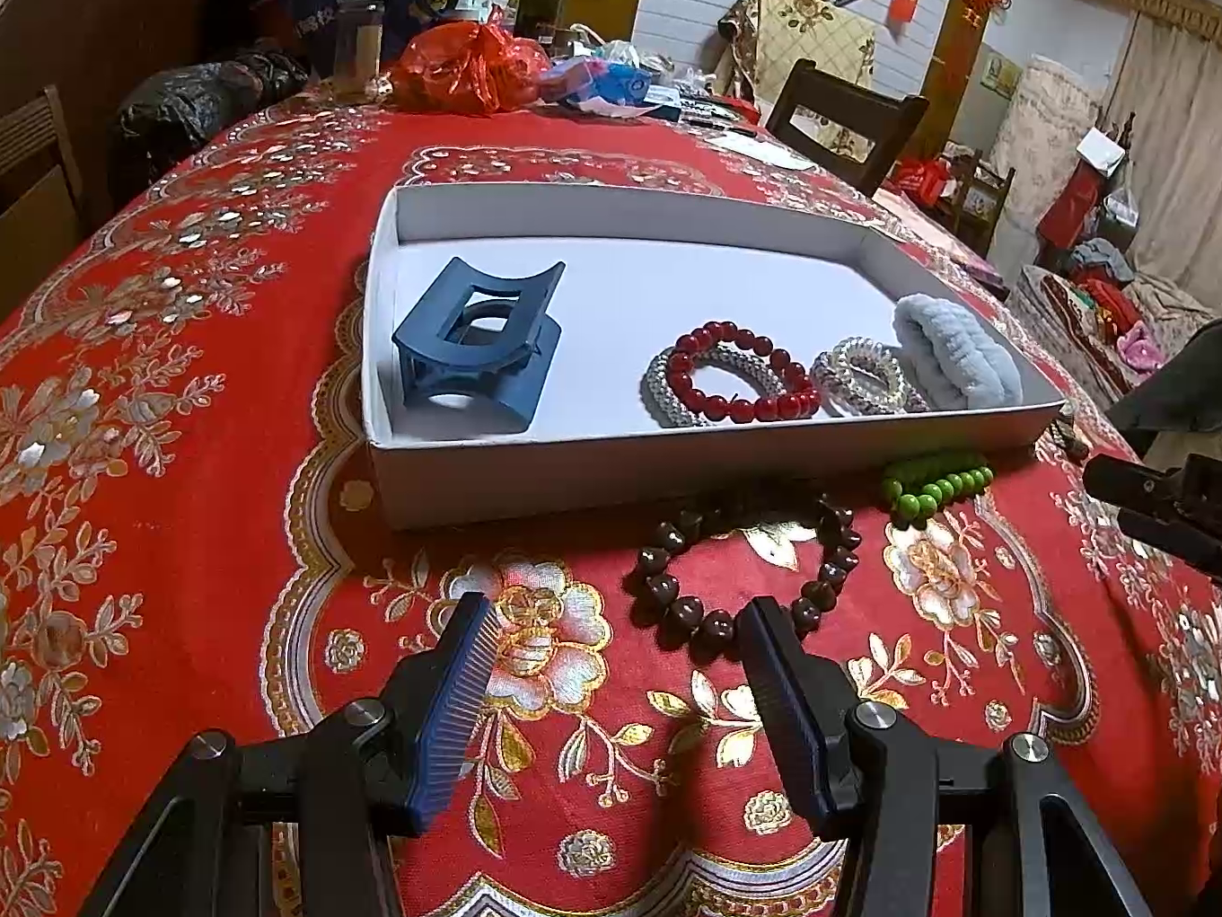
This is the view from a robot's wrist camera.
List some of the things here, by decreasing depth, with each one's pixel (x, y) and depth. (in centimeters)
1. dark wooden chair: [977, 230], 259.9 cm
2. red plastic bag: [924, 181], 251.6 cm
3. dark wooden chair: [889, 123], 64.7 cm
4. red plastic bag: [469, 67], 54.6 cm
5. white shallow box: [646, 268], 29.3 cm
6. light blue fluffy scrunchie: [953, 359], 24.1 cm
7. silver bracelet: [859, 374], 23.8 cm
8. blue hair claw clip: [472, 332], 21.8 cm
9. red bead bracelet: [802, 399], 21.3 cm
10. silver bracelet: [663, 402], 20.2 cm
11. green bead bracelet: [914, 489], 20.0 cm
12. dark brown bead bracelet: [713, 630], 14.3 cm

